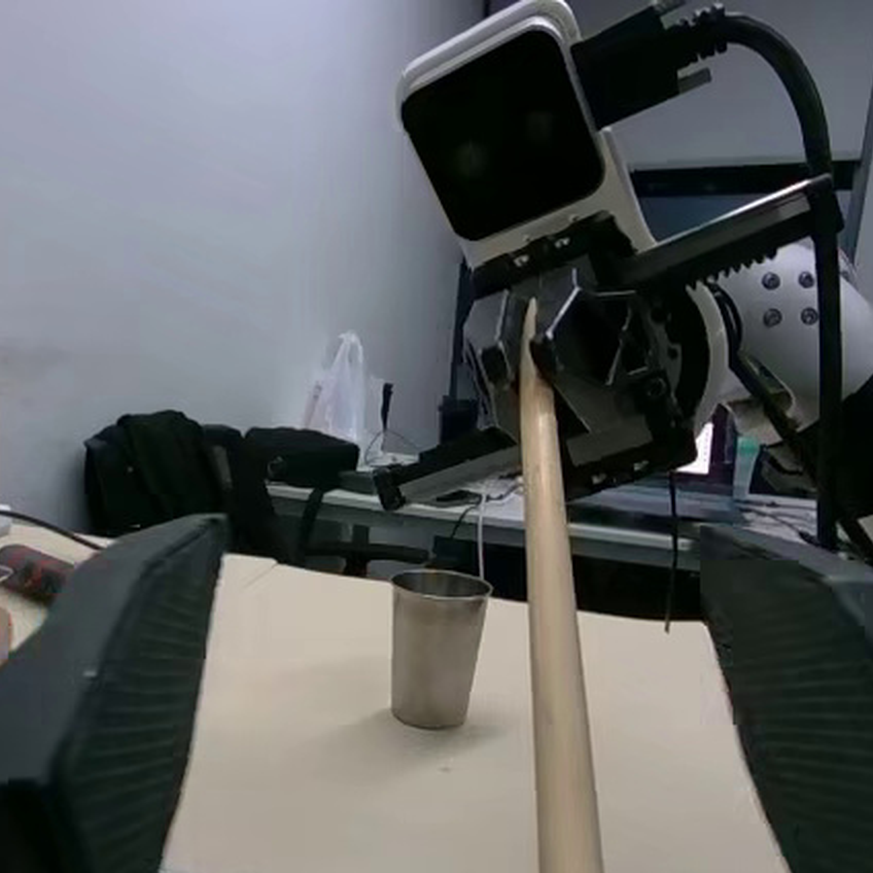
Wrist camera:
<question>So how long's the steel cup near [437, 643], in inches?</question>
<answer>It's about 3.9 inches long.</answer>
<question>open gripper how much for the steel cup near [437, 643], in inches?</question>
<answer>I'd say 2.0 inches.</answer>
<question>Looking at this photo, what's the depth of the steel cup near [437, 643], in inches?</question>
<answer>Approximately 18.9 inches.</answer>
